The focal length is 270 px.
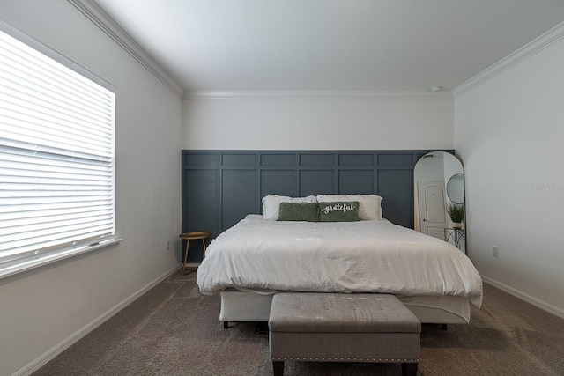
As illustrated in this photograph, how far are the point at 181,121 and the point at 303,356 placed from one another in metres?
3.57

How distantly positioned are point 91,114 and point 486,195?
427cm

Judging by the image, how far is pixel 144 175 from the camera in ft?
9.83

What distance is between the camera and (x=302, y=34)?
8.32 ft

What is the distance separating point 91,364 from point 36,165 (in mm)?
1317

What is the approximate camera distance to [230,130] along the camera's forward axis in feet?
13.4

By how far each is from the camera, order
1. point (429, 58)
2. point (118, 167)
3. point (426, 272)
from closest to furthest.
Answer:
point (426, 272), point (118, 167), point (429, 58)

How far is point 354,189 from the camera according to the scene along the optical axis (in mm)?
4059

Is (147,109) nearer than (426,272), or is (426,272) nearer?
(426,272)

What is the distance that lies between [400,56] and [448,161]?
175 cm

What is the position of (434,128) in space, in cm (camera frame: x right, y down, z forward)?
(227, -89, 405)

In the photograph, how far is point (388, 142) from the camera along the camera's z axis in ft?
13.3

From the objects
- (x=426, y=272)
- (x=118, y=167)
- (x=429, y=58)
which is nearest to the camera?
(x=426, y=272)

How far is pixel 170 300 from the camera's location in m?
2.75

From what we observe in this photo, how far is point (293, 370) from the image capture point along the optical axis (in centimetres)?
170

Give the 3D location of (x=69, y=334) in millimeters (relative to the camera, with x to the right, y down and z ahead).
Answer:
(-1517, 1043, 1939)

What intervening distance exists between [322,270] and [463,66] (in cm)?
300

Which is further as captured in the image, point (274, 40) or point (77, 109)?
point (274, 40)

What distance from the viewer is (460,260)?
6.44 feet

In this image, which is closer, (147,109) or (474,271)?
(474,271)

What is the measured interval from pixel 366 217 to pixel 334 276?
5.57ft

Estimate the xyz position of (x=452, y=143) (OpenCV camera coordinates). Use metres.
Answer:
(2.54, -0.66, 4.05)

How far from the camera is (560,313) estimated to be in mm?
2434
